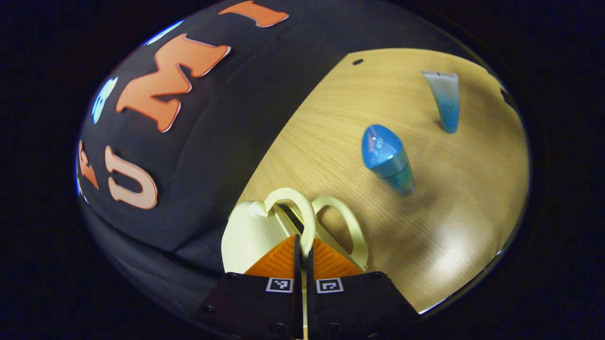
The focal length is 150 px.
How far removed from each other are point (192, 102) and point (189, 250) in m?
0.837

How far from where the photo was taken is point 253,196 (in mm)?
593

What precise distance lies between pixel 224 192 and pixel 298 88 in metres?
0.583

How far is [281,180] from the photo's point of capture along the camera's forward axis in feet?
1.626

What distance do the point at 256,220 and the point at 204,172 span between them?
46.1cm

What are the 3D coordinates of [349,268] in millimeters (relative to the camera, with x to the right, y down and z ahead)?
(33, 75, 81)

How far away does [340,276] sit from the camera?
0.242ft

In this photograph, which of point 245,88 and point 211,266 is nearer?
point 245,88

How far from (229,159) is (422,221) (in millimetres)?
617

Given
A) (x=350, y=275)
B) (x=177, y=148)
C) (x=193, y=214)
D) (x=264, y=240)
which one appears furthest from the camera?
(x=193, y=214)

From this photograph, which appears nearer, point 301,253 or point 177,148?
point 301,253

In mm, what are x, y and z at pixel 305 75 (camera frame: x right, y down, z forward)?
(12, -409, 453)

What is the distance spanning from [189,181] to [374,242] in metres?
0.639

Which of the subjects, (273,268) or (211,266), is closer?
(273,268)

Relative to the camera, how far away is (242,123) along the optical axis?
19.51 inches

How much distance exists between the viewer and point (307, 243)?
0.376 feet

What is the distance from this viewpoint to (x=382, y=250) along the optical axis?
18.1 centimetres

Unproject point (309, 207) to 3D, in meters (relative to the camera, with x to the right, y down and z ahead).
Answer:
(0.007, 0.035, 0.131)

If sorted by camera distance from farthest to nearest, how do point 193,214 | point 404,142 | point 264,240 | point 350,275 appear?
1. point 193,214
2. point 404,142
3. point 264,240
4. point 350,275

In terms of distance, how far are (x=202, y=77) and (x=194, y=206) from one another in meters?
0.595

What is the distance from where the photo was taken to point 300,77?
17.90 inches

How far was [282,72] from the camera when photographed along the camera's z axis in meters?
0.412

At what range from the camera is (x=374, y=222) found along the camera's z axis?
0.709 ft
